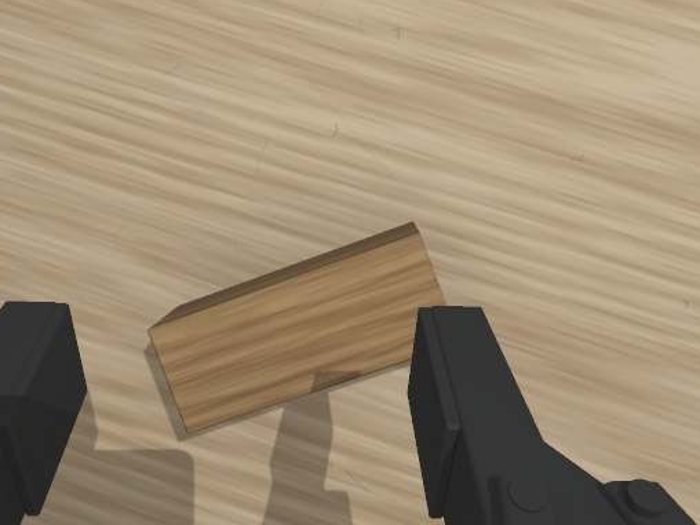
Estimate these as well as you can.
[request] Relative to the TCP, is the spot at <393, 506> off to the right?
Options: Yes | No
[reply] Yes
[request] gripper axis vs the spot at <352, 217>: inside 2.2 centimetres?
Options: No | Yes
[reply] No
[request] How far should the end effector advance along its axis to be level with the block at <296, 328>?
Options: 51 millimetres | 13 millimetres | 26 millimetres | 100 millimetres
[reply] 51 millimetres
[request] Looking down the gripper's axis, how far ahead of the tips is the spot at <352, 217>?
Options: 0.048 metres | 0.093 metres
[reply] 0.093 metres
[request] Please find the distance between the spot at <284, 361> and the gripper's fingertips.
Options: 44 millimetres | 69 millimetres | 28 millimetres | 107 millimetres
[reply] 69 millimetres
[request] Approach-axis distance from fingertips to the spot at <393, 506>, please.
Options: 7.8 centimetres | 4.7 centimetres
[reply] 4.7 centimetres
